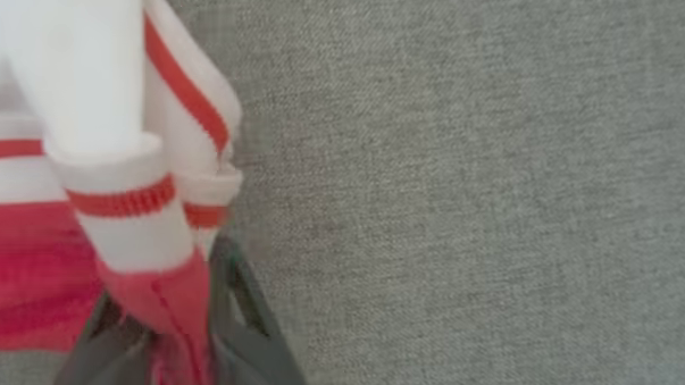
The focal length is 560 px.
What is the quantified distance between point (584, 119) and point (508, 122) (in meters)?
0.017

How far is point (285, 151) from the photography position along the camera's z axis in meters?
0.130

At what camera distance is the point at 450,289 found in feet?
0.441

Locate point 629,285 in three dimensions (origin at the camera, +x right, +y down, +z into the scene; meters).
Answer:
(0.063, 0.021, 0.142)

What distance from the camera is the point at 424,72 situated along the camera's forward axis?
138mm

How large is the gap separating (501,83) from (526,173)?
2.1cm

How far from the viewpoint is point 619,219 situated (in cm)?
14.2

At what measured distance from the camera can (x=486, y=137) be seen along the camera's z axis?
0.456 feet

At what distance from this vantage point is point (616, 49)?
0.482ft

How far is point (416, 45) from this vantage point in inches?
5.44

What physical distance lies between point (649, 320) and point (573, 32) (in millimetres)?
67

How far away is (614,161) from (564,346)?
0.043m

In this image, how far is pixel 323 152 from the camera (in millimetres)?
132

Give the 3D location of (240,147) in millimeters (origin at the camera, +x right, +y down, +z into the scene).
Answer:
(-23, -11, 127)

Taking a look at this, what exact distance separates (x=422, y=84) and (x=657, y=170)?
0.184ft

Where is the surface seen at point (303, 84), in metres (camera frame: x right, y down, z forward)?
(-0.009, -0.025, 0.132)

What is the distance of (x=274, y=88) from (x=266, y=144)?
0.013m

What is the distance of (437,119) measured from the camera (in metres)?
0.137
